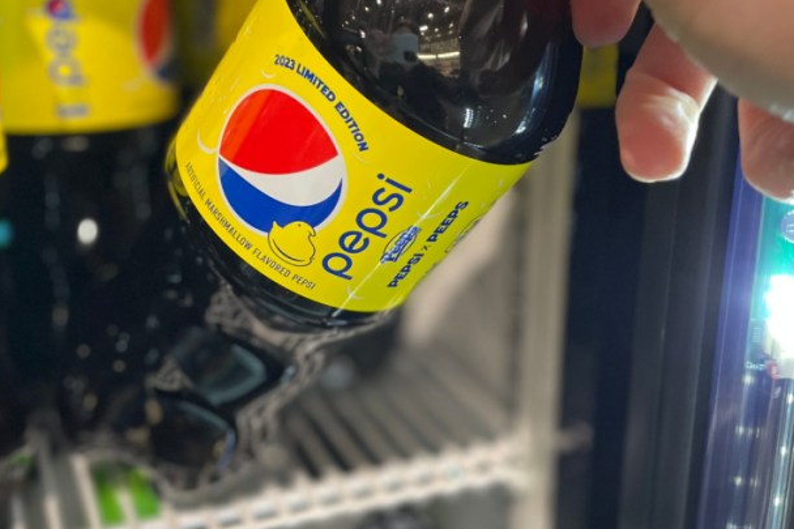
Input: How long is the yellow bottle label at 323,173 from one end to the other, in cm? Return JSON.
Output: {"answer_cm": 6.9}
